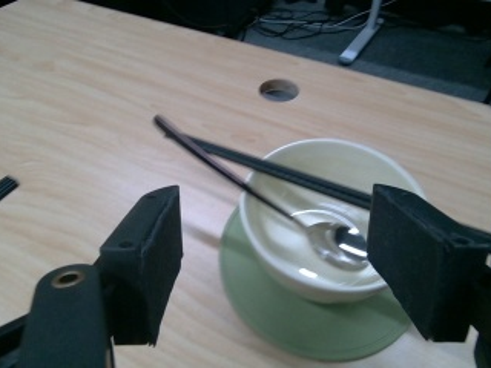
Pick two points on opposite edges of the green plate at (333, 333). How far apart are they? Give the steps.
Actual size ≈ 13.2 cm
Edge pixels: (220, 260), (387, 346)
Size in the image = √((387 − 220)² + (346 − 260)²) = 188 px
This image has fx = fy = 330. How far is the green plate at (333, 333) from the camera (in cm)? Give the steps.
Depth = focal length × actual size / size in the image = 330 × 13.2 / 188 = 23.2 cm
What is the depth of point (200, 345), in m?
0.23
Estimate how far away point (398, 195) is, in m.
0.09
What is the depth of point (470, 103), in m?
0.40
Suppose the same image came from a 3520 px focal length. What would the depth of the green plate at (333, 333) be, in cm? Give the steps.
Depth = focal length × actual size / size in the image = 3520 × 13.2 / 188 = 247.1 cm
